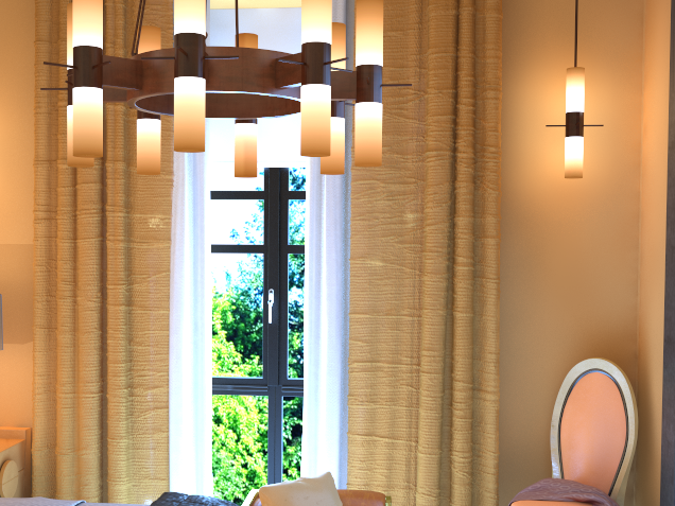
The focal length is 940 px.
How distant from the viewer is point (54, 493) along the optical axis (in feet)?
16.1

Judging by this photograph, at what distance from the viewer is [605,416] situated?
181 inches

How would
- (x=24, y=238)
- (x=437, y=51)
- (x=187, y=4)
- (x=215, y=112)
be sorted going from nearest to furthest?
(x=187, y=4)
(x=215, y=112)
(x=437, y=51)
(x=24, y=238)

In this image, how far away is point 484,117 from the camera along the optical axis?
4.74 m

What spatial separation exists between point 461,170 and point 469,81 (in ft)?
1.44

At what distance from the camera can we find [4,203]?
16.7 ft

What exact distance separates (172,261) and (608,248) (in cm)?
224

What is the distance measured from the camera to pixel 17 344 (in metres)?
5.08

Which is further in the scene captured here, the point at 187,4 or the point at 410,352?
the point at 410,352

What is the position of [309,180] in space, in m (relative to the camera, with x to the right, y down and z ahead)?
(-0.15, -0.37, 4.87)

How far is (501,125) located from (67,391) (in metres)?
2.64

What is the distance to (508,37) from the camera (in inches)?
193

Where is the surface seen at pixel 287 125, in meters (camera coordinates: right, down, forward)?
(-0.28, -0.70, 5.20)

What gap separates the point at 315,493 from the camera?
3944mm

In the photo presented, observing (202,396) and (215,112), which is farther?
(202,396)

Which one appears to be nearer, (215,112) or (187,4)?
(187,4)

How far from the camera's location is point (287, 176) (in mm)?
5225

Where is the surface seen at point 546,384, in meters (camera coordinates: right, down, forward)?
(1.08, 0.68, 4.89)

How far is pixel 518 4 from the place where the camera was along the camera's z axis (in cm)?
489

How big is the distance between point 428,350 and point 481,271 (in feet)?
1.58

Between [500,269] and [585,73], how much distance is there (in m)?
1.08

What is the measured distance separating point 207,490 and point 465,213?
6.47ft

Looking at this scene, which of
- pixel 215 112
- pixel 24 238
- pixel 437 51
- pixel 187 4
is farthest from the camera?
pixel 24 238
